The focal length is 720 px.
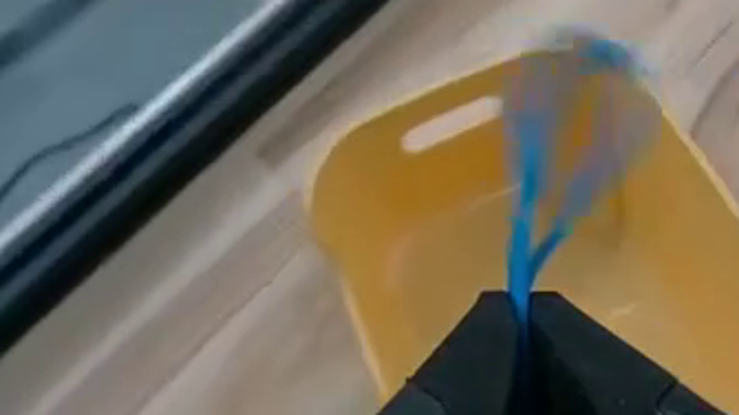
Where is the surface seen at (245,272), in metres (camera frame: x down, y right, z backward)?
(0.023, -0.043, -0.263)

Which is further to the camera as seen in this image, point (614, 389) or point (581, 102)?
point (581, 102)

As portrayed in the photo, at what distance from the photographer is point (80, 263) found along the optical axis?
26.7 centimetres

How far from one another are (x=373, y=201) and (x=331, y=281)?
0.140ft

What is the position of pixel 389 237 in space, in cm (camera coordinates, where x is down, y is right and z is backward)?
(1.0, 0.7, -24.0)

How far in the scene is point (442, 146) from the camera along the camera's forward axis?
0.749ft

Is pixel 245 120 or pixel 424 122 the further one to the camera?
pixel 245 120

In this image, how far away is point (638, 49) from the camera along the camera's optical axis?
0.268 meters

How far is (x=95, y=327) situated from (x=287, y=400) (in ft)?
0.250

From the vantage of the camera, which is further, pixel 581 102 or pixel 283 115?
pixel 283 115

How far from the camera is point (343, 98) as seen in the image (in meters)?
0.285

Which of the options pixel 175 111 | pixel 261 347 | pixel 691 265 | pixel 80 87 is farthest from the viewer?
pixel 80 87

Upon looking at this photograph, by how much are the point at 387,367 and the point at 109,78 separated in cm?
136.5

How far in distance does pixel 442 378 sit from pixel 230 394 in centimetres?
18.3

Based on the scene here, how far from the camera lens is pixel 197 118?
27.1 cm

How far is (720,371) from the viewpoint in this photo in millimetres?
205

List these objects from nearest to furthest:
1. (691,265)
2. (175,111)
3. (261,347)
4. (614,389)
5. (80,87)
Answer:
(614,389) → (691,265) → (261,347) → (175,111) → (80,87)

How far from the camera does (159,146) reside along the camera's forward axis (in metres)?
0.270

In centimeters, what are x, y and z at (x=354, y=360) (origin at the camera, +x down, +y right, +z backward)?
(5.1, -0.4, -24.1)

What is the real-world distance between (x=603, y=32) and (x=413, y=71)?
77 mm

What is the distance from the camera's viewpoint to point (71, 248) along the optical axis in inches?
10.26

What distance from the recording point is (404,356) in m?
0.225

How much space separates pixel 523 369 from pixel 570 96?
0.478 feet
